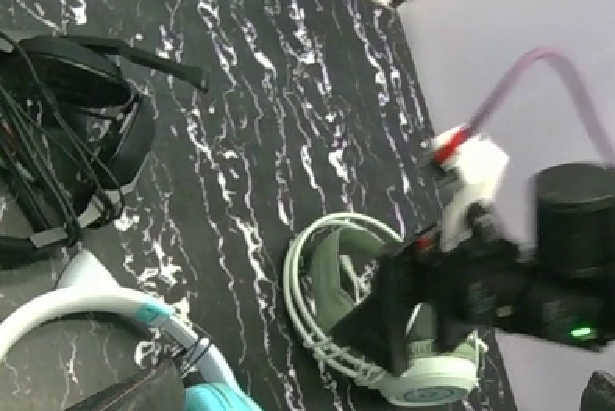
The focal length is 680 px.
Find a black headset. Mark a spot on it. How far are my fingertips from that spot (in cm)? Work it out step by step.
Where the fingertips would meet: at (376, 376), depth: about 14.9 cm
Black headset: at (52, 74), depth: about 47.7 cm
Ahead = object depth - fingertip depth = 47.7 - 14.9 = 32.8 cm
Right of the fingertips: about -23.6 cm
Down from the fingertips: about -17.5 cm
Straight-line distance = sqrt(ahead^2 + right^2 + down^2) = sqrt(32.8^2 + (-23.6)^2 + (-17.5)^2) = 44.0 cm
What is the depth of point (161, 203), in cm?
57.7
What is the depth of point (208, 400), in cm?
47.1
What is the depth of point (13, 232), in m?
0.472
